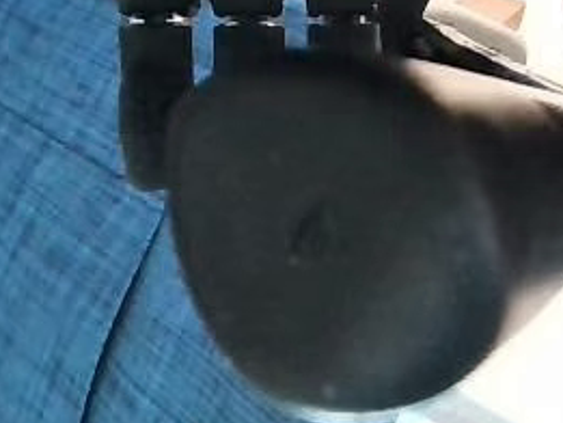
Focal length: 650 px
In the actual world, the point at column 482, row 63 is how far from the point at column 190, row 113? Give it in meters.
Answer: 0.086
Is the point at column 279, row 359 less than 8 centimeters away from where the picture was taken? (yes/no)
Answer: Yes
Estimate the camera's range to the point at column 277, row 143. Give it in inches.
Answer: 2.6
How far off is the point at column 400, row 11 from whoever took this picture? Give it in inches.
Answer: 5.4
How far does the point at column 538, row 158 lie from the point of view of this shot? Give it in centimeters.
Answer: 6.4
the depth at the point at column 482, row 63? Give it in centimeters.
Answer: 13.6
